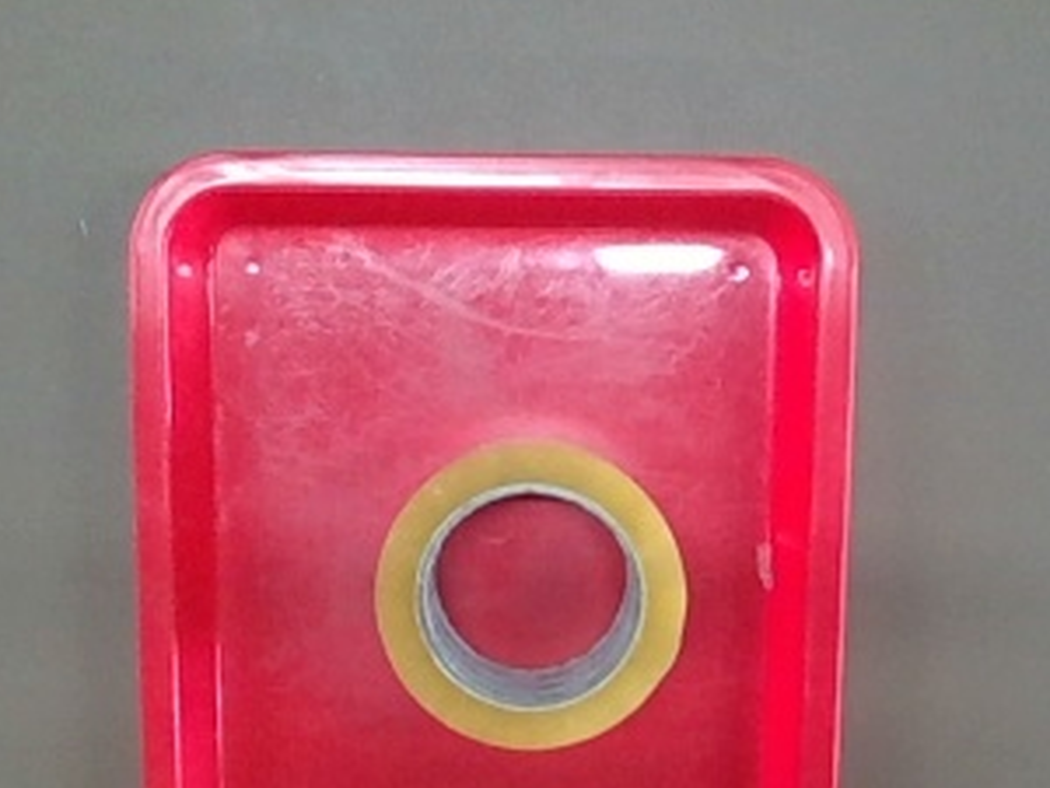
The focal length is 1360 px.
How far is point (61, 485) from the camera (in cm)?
53.1
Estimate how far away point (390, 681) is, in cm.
54.0
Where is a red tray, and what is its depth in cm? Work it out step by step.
Location: (498, 425)
Opposite edges: (142, 587), (842, 593)
Apparent size = √((842 - 142)² + (593 - 587)²) = 700 px
Actual size ≈ 26.4 cm
Distance from the camera = focal length · actual size / apparent size = 1360 · 26.4 / 700 = 51.3 cm
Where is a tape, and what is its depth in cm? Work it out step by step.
Location: (505, 705)
Opposite edges: (376, 595), (687, 595)
Apparent size = 687 - 376 = 311 px
Actual size ≈ 11.2 cm
Distance from the camera = focal length · actual size / apparent size = 1360 · 11.2 / 311 = 49.0 cm
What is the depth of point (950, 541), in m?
0.54
